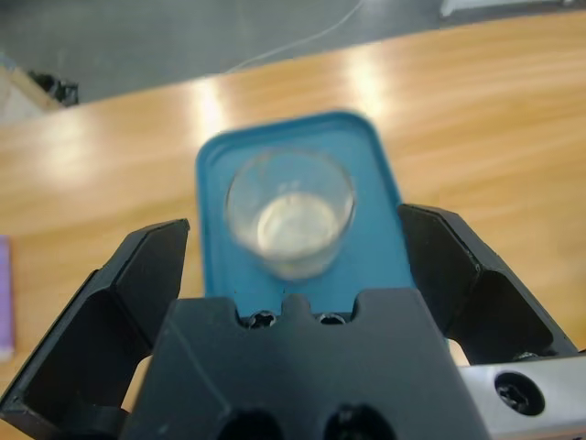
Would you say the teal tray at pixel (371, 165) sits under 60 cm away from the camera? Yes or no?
Yes.
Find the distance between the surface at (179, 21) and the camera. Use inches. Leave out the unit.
62.1
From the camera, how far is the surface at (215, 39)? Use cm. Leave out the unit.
148.7
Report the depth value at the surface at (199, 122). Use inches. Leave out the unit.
11.0
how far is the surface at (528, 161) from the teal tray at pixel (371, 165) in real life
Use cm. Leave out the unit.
13.5
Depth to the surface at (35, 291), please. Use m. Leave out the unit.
0.234
